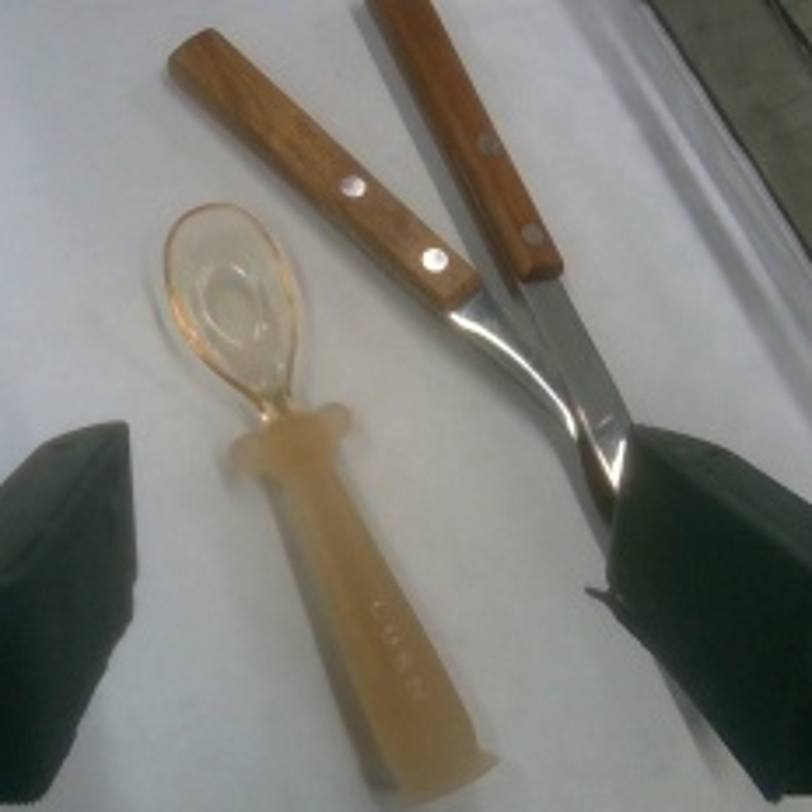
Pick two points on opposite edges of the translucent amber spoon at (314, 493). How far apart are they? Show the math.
Actual size ~ 13.9 cm
Endpoints: (197, 212), (439, 793)
Size in pixels = sqrt((439 - 197)**2 + (793 - 212)**2) = 629 px
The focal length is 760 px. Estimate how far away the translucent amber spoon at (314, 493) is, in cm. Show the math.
Distance = focal length * actual size / size in pixels = 760 * 13.9 / 629 = 16.8 cm
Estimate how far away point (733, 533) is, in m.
0.08
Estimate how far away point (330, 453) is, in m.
0.16
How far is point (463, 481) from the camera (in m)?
0.17
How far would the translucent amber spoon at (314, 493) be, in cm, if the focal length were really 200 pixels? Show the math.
Distance = focal length * actual size / size in pixels = 200 * 13.9 / 629 = 4.4 cm
